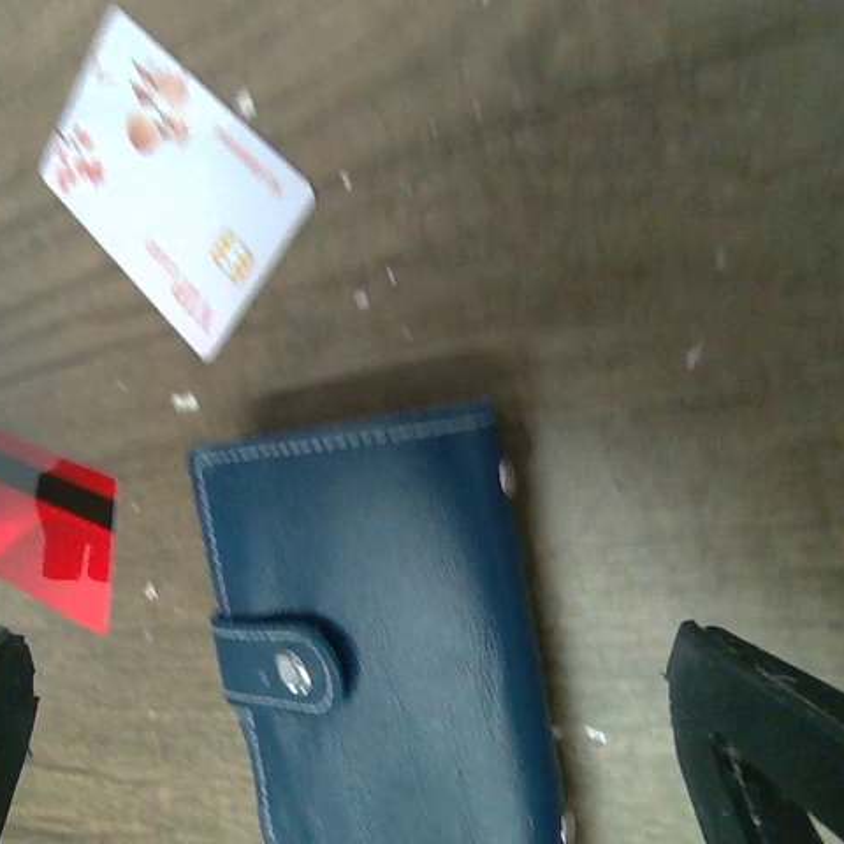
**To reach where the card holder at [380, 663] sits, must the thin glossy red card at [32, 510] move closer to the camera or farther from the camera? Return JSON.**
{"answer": "closer"}

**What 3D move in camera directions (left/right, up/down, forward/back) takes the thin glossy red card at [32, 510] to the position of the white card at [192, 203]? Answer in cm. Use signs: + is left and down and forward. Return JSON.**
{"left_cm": -6.5, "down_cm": -8.7, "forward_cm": -5.0}

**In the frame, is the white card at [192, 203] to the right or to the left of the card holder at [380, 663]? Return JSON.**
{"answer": "left"}

